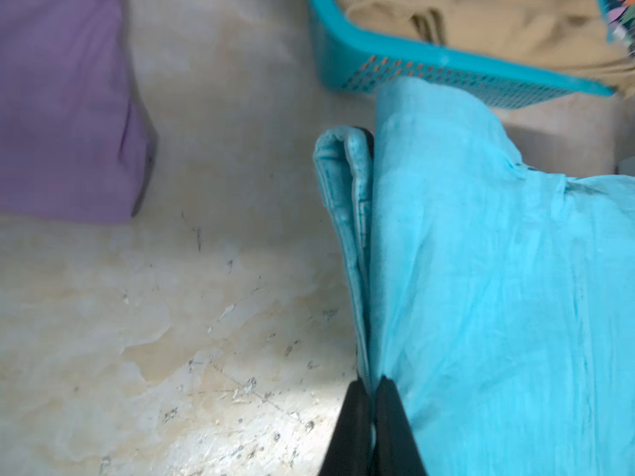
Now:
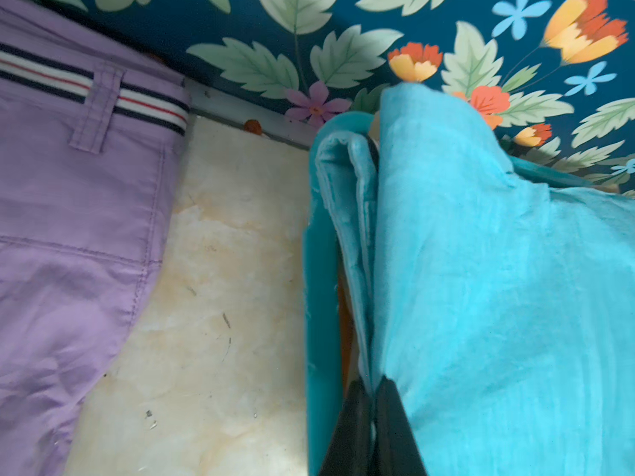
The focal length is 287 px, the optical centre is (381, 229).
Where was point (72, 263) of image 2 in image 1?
out of view
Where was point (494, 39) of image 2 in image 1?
out of view
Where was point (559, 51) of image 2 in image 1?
out of view
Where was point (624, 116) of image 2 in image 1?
out of view
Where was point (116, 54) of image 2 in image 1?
out of view
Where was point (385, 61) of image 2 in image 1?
out of view
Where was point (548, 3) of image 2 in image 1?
out of view
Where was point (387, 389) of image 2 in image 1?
on the gripper
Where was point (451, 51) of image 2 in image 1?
out of view
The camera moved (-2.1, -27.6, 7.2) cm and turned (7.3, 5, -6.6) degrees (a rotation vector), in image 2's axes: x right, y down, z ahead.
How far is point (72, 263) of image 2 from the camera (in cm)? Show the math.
In image 1: out of view, so can't triangulate
Estimated depth ~ 15.0 cm
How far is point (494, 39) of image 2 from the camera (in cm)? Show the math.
In image 1: out of view, so can't triangulate
Estimated depth ~ 19.4 cm
